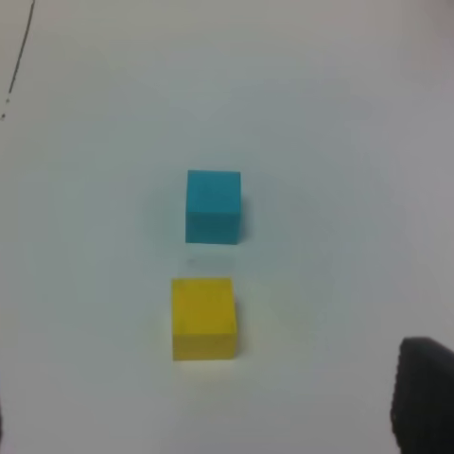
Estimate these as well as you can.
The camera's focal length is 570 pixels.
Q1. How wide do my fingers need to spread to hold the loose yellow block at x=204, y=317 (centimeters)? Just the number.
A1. 4.0

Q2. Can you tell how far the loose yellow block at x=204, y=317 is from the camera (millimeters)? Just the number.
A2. 359

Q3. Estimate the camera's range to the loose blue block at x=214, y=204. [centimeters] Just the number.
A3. 41.0

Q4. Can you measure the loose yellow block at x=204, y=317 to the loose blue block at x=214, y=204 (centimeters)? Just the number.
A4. 9.0

